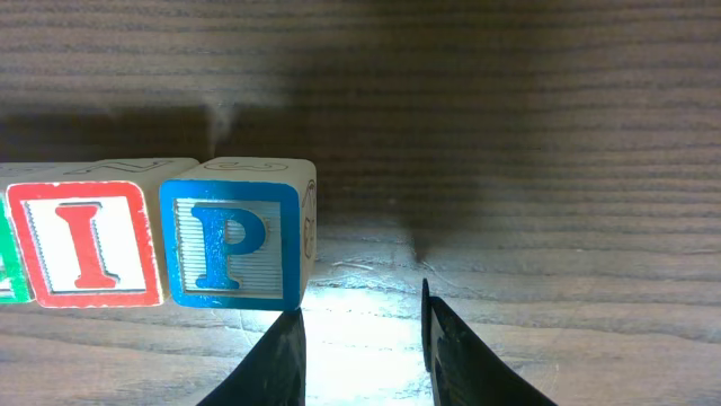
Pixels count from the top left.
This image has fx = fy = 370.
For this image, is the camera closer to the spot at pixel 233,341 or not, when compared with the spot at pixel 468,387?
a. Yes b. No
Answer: b.
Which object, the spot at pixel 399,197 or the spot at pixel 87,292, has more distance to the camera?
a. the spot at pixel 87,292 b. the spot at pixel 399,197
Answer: b.
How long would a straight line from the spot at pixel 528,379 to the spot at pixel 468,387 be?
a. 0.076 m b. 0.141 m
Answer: a.
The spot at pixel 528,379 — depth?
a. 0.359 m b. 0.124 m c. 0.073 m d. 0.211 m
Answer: b.
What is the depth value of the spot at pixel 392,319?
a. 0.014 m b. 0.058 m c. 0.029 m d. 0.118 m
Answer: d.
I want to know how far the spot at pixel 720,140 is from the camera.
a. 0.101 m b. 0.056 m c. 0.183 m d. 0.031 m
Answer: a.
